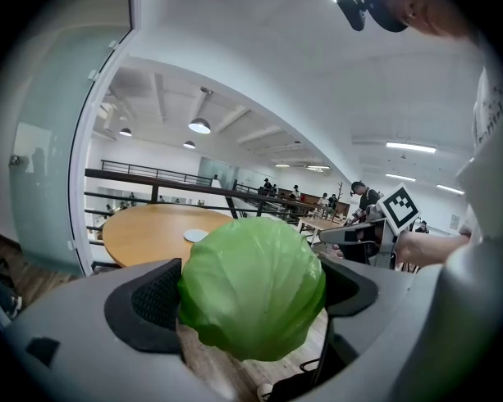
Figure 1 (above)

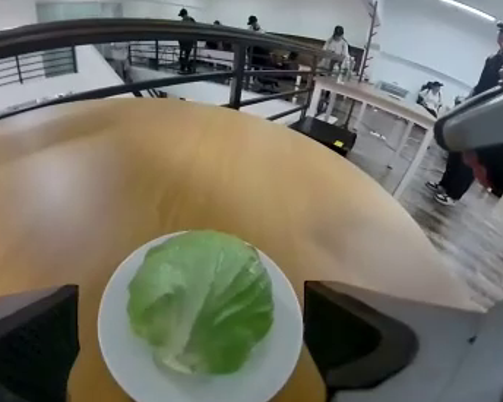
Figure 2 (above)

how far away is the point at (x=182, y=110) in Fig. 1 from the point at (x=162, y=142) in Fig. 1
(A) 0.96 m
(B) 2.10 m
B
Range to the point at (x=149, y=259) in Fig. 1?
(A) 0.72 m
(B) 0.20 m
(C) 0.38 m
C
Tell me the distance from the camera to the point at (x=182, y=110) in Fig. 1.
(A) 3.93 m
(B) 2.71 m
A
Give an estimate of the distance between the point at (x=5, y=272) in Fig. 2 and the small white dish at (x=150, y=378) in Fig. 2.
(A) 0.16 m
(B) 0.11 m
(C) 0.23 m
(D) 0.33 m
A
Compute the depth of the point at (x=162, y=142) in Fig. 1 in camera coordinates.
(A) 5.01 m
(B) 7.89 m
A
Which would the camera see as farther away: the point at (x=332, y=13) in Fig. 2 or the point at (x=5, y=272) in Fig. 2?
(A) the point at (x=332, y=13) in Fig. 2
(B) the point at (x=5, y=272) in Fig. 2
A
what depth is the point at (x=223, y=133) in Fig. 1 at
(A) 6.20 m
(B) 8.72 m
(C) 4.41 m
A
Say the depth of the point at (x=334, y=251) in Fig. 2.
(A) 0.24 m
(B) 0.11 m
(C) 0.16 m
A
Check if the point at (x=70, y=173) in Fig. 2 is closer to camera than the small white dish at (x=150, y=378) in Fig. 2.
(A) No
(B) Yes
A
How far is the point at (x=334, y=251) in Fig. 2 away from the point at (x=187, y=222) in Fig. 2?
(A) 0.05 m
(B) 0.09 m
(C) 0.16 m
C
